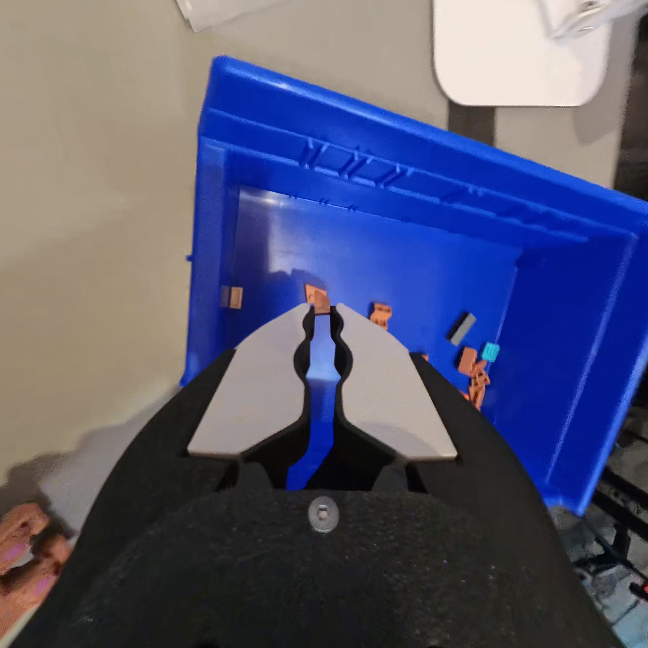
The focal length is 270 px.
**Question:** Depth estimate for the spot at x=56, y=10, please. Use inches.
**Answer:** 5.9in.

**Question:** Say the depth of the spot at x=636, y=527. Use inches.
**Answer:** 57.6in.

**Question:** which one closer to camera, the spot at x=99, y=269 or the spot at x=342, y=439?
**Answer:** The spot at x=342, y=439.

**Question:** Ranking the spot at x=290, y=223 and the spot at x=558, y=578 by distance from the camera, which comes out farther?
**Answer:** The spot at x=290, y=223.

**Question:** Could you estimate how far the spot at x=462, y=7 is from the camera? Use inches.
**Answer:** 7.8in.

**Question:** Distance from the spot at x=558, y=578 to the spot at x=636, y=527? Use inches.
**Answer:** 94.8in.

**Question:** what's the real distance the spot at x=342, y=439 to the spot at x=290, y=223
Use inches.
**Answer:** 6.7in.

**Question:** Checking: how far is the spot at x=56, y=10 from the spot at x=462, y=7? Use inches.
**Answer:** 10.2in.

